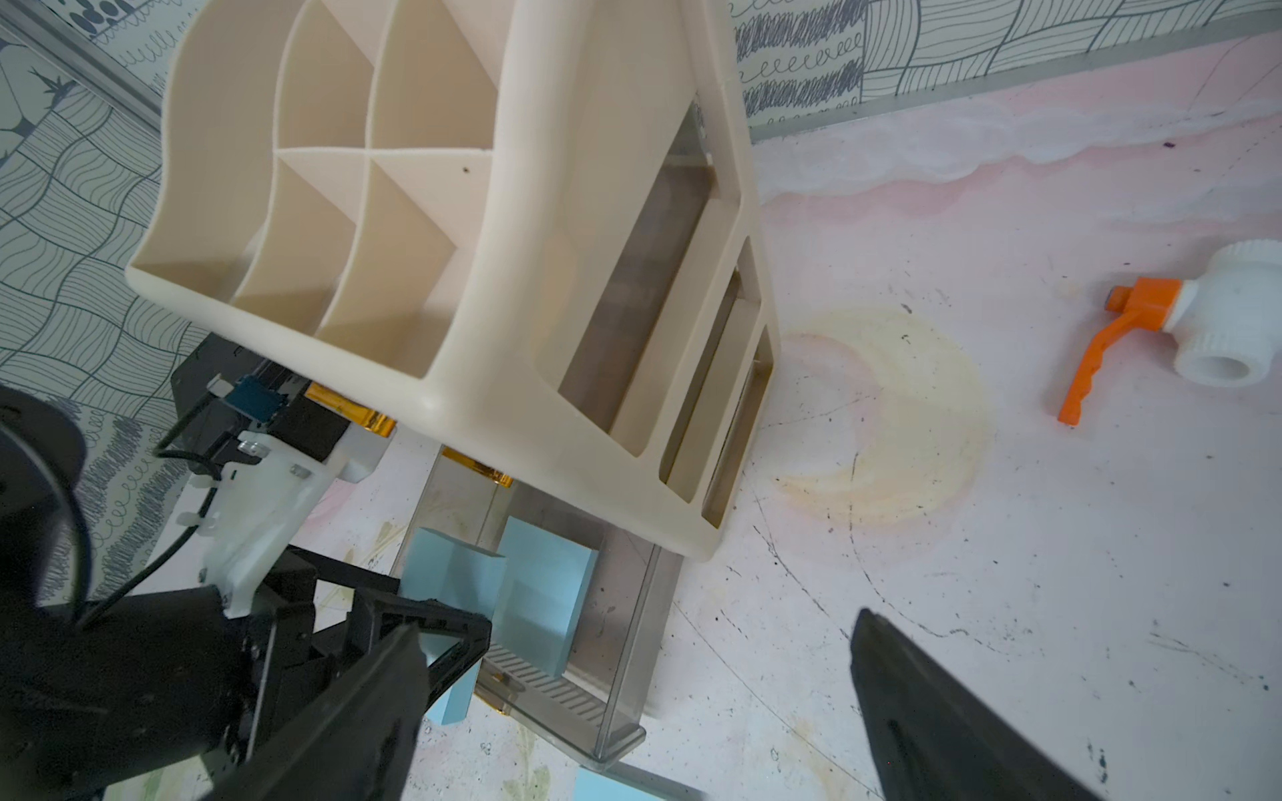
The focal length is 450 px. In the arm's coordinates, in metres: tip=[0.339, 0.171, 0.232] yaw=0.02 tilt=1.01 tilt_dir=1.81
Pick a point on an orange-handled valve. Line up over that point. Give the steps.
Orange-handled valve: pixel (1146, 302)
Going straight down, the gripper lands at: (757, 658)
Error right in the image ≈ 0.237 m
Error up in the image ≈ 0.162 m
Image right, in the arm's axes = (cos(yaw), sin(yaw)) = (cos(0.02), sin(0.02)) = (1.000, 0.020)
Image up, in the arm's axes = (-sin(yaw), cos(yaw)) = (-0.020, 1.000)
Move = error right × image right + error up × image up = 0.237 × (1.000, 0.020) + 0.162 × (-0.020, 1.000) = (0.234, 0.167) m
Target = tip + move = (0.339, 0.171) + (0.234, 0.167) = (0.573, 0.338) m
Distance to move = √(0.234² + 0.167²) = 0.287 m
Already lined up (within 0.02 m)? 0.287 ≥ 0.02, so no
